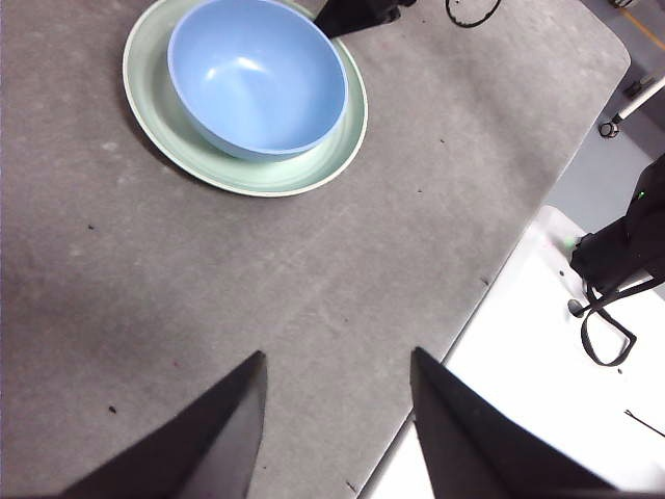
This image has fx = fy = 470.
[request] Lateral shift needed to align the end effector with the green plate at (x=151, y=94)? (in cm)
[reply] 15 cm to the left.
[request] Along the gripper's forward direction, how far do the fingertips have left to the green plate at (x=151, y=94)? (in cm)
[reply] 29 cm.
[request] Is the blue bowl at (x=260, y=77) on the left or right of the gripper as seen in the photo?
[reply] Left.
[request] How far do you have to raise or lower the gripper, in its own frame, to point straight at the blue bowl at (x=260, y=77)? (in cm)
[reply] 7 cm up.
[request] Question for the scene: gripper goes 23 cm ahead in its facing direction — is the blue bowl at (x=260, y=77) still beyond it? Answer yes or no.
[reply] Yes.
